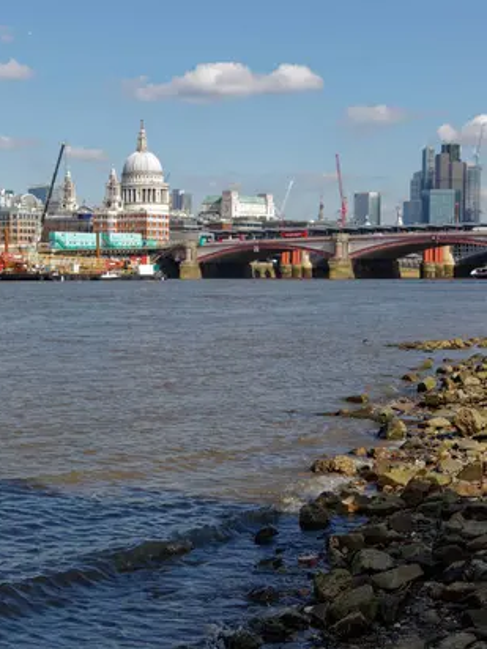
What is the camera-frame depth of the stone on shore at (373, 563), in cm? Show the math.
Edge pixels: (352, 562), (394, 562)
True span across the line of sight ≈ 35.1 cm
Span in the image = 394 - 352 = 42 px
Focal length ≈ 1190 px
Distance from the camera = focal length * true span / span in the image = 1190 * 35.1 / 42 = 994.5 cm
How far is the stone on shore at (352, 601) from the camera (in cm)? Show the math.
Edge pixels: (328, 607), (377, 607)
True span across the line of sight ≈ 36.7 cm
Span in the image = 377 - 328 = 49 px
Distance from the camera = focal length * true span / span in the image = 1190 * 36.7 / 49 = 891.3 cm
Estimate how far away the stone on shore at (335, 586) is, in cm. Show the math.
Edge pixels: (312, 581), (351, 581)
True span across the line of sight ≈ 30.9 cm
Span in the image = 351 - 312 = 39 px
Distance from the camera = focal length * true span / span in the image = 1190 * 30.9 / 39 = 942.8 cm
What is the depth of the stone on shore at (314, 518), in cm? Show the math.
Edge pixels: (298, 517), (330, 517)
True span across the line of sight ≈ 32.5 cm
Span in the image = 330 - 298 = 32 px
Distance from the camera = focal length * true span / span in the image = 1190 * 32.5 / 32 = 1208.6 cm
